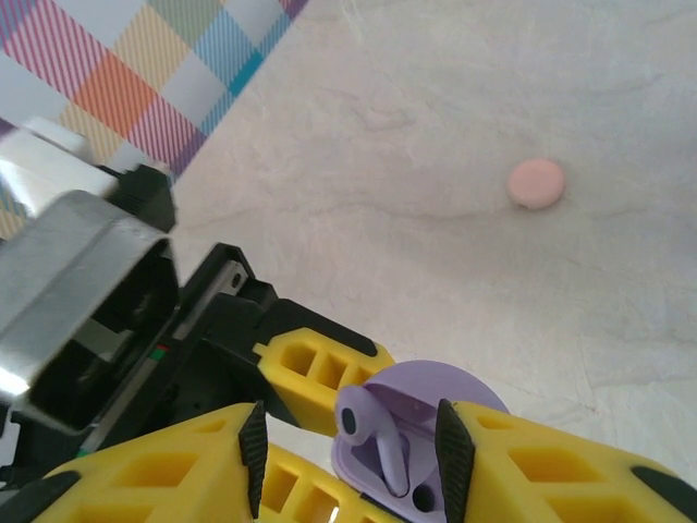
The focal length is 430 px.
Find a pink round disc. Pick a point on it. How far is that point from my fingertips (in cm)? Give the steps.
Where the fingertips would meet: pixel (350, 424), depth ≈ 9.3 cm
Pink round disc: pixel (536, 182), depth ≈ 39.6 cm
Forward = object depth − fingertip depth = 39.6 − 9.3 = 30.3 cm
Right of the fingertips ≈ 17.8 cm
Down from the fingertips ≈ -11.0 cm
Distance = √(forward² + right² + down²) = √(30.3² + 17.8² + (-11.0)²) = 36.8 cm
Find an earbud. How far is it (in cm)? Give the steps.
Position in the image: (362, 414)
Opposite edges: (338, 395), (407, 471)
Size in the image = √((407 − 338)² + (471 − 395)²) = 103 px
Real size ≈ 2.9 cm
Distance from the camera = focal length × real size ÷ size in the image = 430 × 2.9 ÷ 103 = 12.1 cm
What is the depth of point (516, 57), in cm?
48.0
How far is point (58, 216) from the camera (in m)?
0.084
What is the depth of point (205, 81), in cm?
70.5
